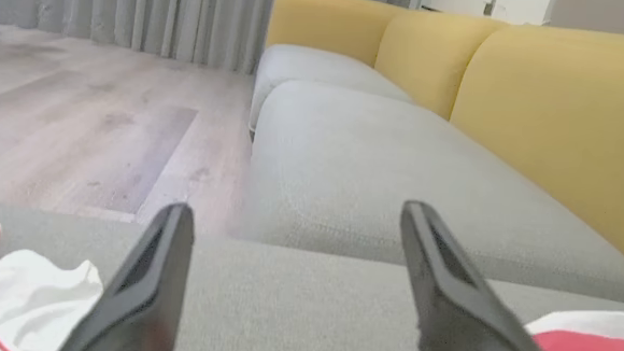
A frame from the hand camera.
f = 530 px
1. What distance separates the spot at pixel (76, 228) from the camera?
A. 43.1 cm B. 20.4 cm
A
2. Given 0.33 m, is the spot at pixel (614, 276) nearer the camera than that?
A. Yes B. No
B
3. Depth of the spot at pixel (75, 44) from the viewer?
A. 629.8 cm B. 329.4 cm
B
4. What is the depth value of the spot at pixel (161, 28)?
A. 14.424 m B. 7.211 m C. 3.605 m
C
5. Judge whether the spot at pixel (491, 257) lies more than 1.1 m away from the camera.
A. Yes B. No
B
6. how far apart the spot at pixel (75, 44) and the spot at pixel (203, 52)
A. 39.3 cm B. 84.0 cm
B
